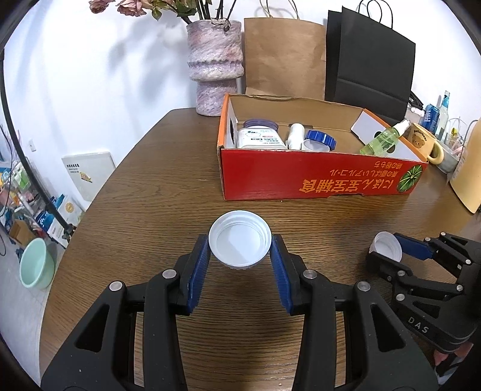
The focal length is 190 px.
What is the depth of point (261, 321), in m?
0.118
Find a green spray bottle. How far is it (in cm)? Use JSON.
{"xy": [384, 137], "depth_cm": 24.0}
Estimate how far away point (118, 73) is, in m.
0.410
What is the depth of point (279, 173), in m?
0.183
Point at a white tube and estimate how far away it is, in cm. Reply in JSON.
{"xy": [295, 136], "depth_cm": 28.2}
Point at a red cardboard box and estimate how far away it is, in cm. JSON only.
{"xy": [316, 180], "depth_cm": 19.0}
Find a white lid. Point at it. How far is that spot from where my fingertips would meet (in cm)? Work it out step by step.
Where the fingertips would meet: pixel (238, 239), depth ≈ 13.1 cm
White lid: pixel (239, 242), depth ≈ 11.3 cm
Forward = object depth − fingertip depth = 11.3 − 13.1 = -1.8 cm
Right of the fingertips ≈ 0.1 cm
Down from the fingertips ≈ -0.3 cm
Distance = √(forward² + right² + down²) = √((-1.8)² + 0.1² + (-0.3)²) = 1.8 cm
